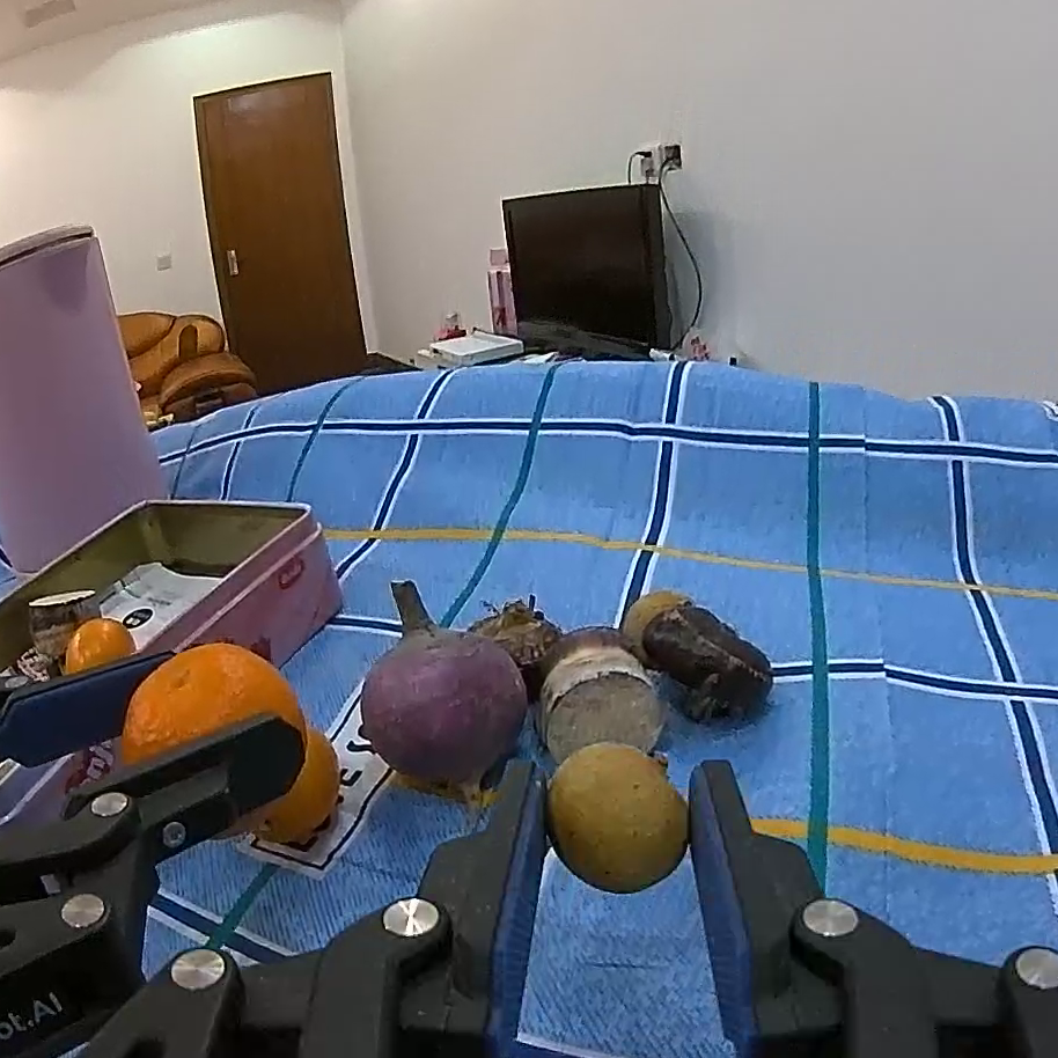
Which way should the wrist camera pan, left or right, to bring the tall lilac canister to the middle of the image?
left

When the tall lilac canister is pulled away from the small brownish-yellow round fruit @ <612, 812>, which side of the tall lilac canister goes last, right or left?
right

Tearing strips off a print of this image starting at its top, which of the small brownish-yellow round fruit @ <612, 812> or the tall lilac canister is torn away first?
the tall lilac canister

